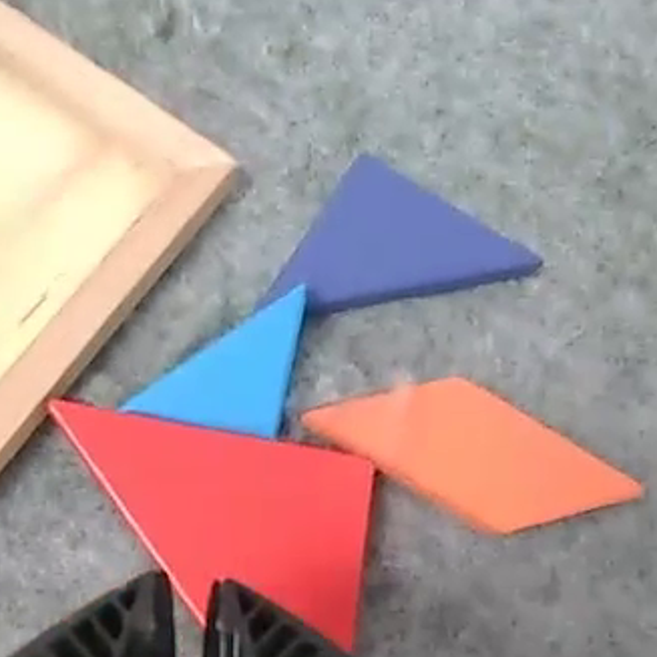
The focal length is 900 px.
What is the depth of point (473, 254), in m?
0.203
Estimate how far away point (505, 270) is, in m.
0.204
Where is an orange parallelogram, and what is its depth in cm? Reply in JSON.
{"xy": [471, 453], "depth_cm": 18.9}
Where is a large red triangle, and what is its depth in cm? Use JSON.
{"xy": [236, 509], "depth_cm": 18.2}
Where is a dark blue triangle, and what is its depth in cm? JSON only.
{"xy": [404, 248], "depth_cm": 20.3}
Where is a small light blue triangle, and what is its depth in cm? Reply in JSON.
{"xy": [224, 378], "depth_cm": 18.8}
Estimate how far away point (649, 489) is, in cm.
20.0
